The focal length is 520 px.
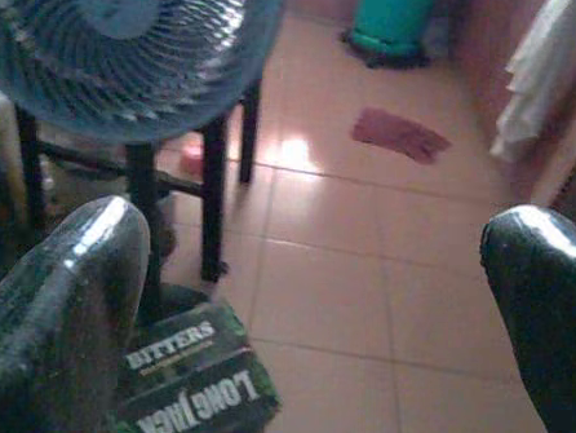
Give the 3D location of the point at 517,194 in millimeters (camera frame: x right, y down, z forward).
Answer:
(587, -57, 1340)

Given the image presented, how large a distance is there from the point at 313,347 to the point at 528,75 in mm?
782

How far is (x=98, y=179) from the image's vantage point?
1.008 metres

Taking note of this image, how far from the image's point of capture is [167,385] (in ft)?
2.413

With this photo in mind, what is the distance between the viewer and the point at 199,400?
73.5 cm

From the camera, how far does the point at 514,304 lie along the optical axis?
9.0 cm

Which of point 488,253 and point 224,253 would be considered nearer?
point 488,253

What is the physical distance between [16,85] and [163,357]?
0.464 metres

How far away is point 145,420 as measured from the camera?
2.308 ft

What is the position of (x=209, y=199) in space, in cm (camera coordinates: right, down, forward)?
(-13.5, -3.0, 90.3)

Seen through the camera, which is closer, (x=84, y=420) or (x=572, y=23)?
(x=84, y=420)

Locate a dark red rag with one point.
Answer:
[399,132]

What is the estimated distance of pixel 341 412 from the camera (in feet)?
2.900

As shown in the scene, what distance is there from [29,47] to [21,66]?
0.055ft

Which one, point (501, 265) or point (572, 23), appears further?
point (572, 23)

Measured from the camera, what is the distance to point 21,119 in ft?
2.913

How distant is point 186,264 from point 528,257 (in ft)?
3.369

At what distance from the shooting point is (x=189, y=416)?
72.1 cm
